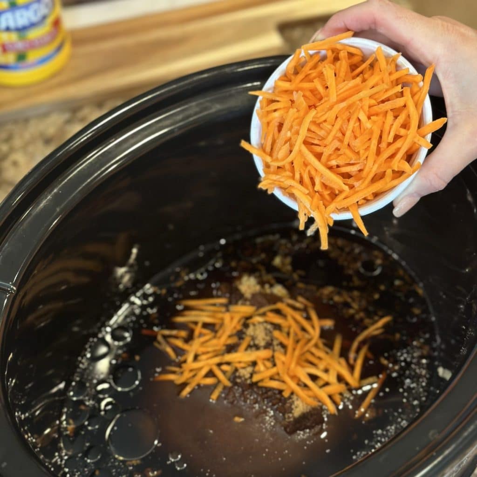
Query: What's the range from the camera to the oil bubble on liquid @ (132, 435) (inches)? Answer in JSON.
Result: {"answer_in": 20.5}
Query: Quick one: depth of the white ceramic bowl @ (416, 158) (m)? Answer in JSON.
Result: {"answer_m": 0.474}
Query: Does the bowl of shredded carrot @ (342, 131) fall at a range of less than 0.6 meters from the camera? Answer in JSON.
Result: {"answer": true}
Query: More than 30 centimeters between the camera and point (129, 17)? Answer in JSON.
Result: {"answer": true}
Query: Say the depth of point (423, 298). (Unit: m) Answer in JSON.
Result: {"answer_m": 0.575}
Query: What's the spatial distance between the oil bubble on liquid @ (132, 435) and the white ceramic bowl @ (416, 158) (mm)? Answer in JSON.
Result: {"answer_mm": 216}
